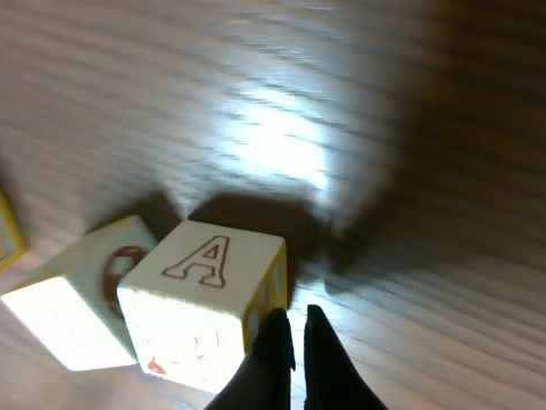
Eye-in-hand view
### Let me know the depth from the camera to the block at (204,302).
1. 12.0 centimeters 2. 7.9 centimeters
2. 7.9 centimeters

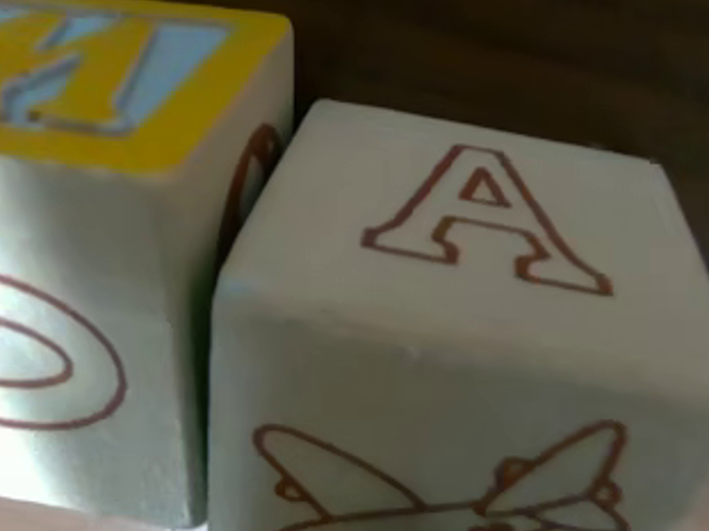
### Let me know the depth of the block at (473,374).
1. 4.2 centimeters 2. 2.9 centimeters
1. 4.2 centimeters

